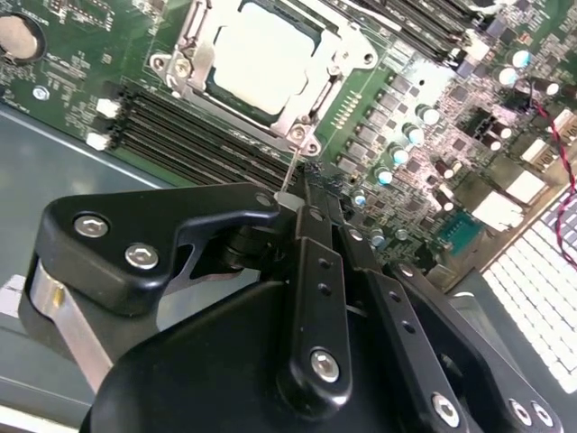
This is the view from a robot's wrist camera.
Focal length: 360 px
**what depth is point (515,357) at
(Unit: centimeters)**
approximately 16.6 centimeters

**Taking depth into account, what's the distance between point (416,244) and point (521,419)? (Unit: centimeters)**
approximately 17.1 centimeters

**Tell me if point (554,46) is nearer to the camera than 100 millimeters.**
no

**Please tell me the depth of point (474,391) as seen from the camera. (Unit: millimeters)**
approximately 85 millimeters

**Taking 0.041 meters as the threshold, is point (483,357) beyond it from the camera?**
yes

